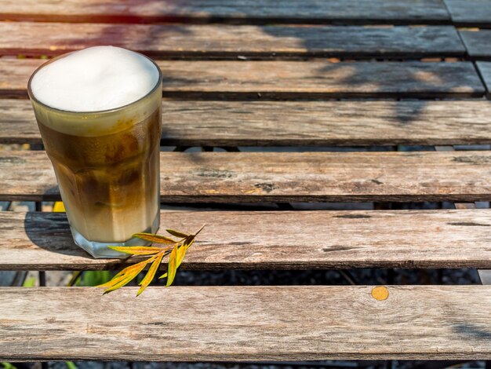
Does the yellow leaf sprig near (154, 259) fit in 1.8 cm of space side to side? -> No.
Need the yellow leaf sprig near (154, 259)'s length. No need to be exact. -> Approximately 9 cm.
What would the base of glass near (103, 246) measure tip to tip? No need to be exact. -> Approximately 6 cm.
